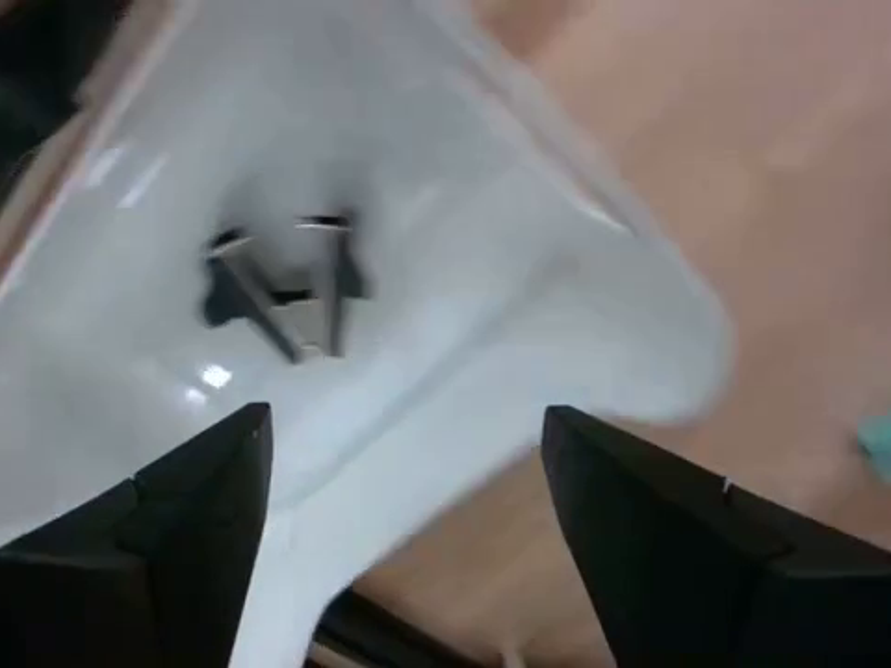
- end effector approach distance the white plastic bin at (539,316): 0.11 m.
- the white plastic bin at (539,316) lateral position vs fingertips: Right by 0.05 m.
